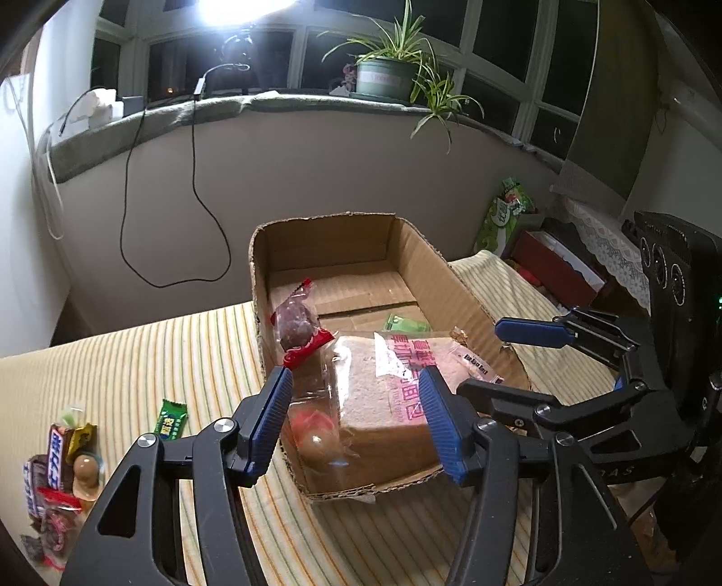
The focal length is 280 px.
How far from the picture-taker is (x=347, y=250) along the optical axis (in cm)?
32.5

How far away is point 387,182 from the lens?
0.594 m

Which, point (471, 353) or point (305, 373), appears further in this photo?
point (305, 373)

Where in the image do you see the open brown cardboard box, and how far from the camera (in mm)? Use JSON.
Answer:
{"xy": [451, 280], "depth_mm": 249}

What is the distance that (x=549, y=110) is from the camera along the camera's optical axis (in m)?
1.224

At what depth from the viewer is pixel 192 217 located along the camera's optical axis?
17.72 inches

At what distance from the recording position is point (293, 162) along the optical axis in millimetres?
478

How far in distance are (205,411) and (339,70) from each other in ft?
4.289

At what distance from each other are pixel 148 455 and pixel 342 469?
13.8cm

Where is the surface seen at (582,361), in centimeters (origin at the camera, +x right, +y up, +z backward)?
(30.2, -8.3, -27.1)

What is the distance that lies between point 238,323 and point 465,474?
242mm

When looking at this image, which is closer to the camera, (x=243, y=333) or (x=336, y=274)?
(x=243, y=333)

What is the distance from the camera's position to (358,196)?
0.588m

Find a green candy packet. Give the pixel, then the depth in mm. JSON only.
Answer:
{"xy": [170, 419], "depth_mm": 164}

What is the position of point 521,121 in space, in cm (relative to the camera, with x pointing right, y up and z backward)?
(117.9, 126.9, -141.0)

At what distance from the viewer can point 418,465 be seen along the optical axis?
0.551 ft

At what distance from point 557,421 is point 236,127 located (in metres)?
0.546

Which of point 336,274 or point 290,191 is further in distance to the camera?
point 290,191

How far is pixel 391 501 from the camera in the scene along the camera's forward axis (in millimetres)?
155
